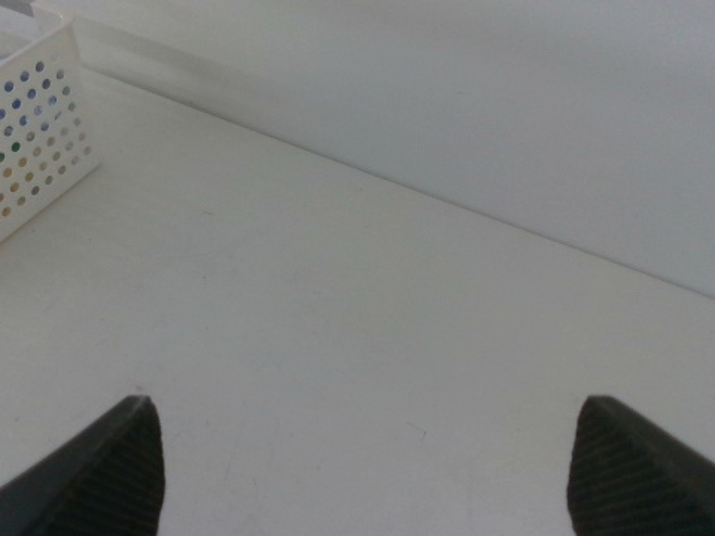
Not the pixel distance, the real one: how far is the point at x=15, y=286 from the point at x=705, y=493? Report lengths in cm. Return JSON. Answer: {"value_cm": 55.1}
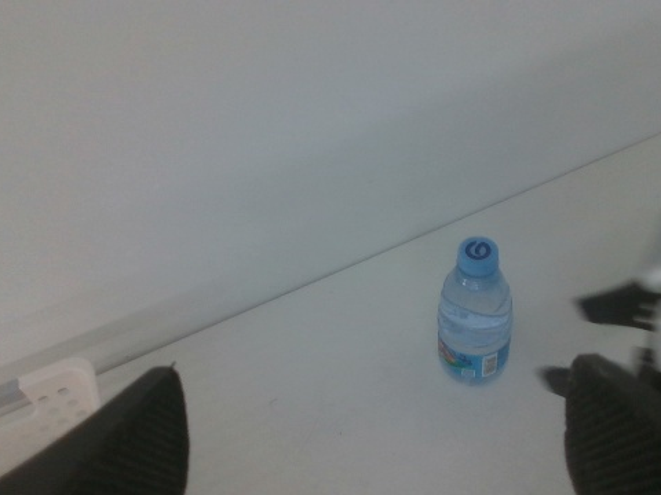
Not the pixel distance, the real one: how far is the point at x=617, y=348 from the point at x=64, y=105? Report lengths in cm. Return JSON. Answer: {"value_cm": 53.8}
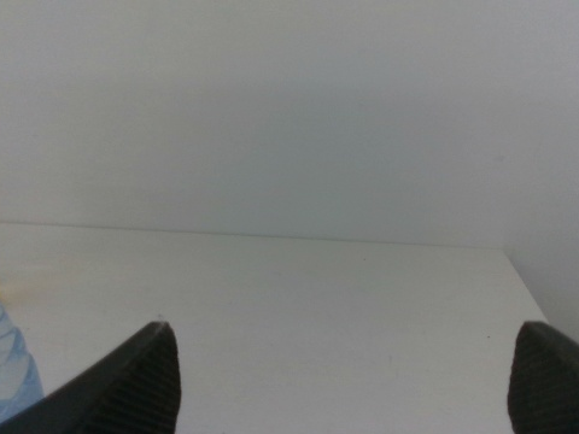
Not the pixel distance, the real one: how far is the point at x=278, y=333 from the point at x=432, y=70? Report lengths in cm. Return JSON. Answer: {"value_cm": 32.9}
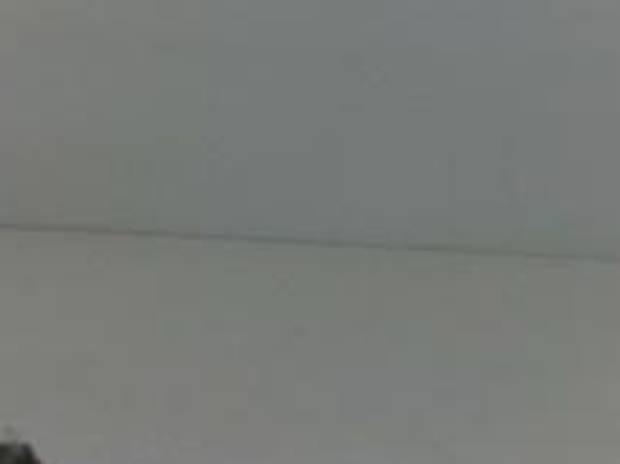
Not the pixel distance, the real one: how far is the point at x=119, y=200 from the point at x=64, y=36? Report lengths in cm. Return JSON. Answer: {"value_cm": 9.0}
